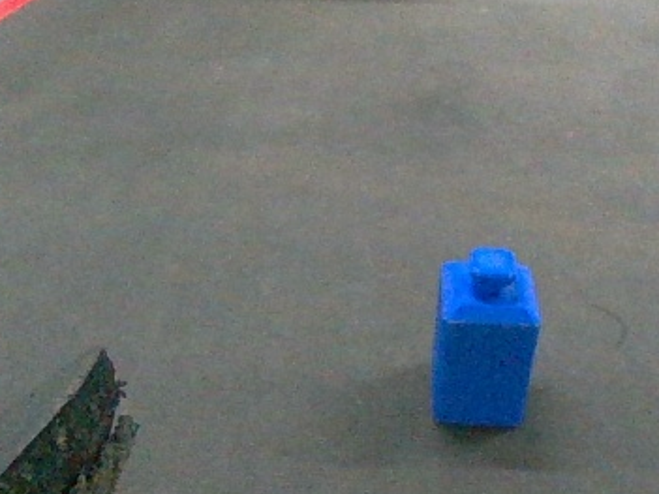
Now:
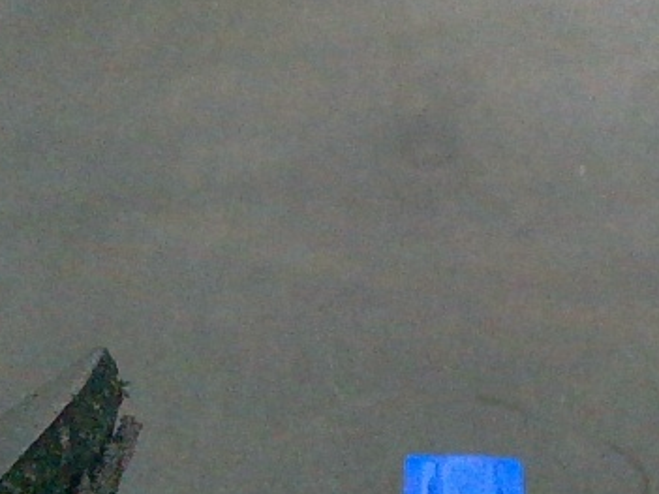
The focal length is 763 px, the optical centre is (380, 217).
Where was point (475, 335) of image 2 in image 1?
[485, 235]
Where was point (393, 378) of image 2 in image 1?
[418, 260]
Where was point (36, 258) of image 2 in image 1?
[109, 175]
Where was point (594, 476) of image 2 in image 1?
[583, 323]
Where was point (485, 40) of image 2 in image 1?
[485, 43]
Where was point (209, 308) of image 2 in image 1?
[261, 212]
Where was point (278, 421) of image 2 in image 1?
[325, 283]
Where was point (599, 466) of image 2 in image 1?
[587, 318]
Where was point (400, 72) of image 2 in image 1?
[413, 63]
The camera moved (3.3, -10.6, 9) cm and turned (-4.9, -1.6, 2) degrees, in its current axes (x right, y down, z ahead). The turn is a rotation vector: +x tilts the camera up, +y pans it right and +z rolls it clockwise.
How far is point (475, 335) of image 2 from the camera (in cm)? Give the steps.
Same point in image 1: (485, 235)
Lens distortion: small
With the camera's turn undone = (485, 235) rotated by (4.9, 1.6, -2) degrees = (506, 166)
Disparity in y = 166 − 335 = -169 px
Pixels from centre = 166 − 217 = -51 px
Depth = (focal length × move down − pixels from centre × move ahead) / disparity = (763 × (-10.6) − (-51) × 9) / (-169) = (-8087.8 − (-459)) / (-169) = -7628.8 / (-169) = 45.1 cm
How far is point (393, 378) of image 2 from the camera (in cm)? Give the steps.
Same point in image 1: (418, 260)
Lens distortion: small
With the camera's turn undone = (418, 260) rotated by (4.9, 1.6, -2) degrees = (440, 193)
Disparity in y = 193 − 378 = -185 px
Pixels from centre = 193 − 217 = -24 px
Depth = (focal length × move down − pixels from centre × move ahead) / disparity = (763 × (-10.6) − (-24) × 9) / (-185) = (-8087.8 − (-216)) / (-185) = -7871.8 / (-185) = 42.6 cm
